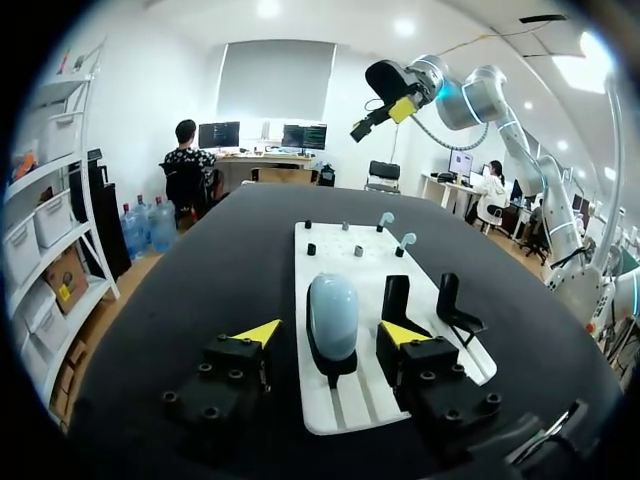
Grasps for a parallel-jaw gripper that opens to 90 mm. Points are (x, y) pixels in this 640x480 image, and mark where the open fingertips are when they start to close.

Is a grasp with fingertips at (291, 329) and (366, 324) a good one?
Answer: Yes

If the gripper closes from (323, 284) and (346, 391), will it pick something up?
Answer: Yes

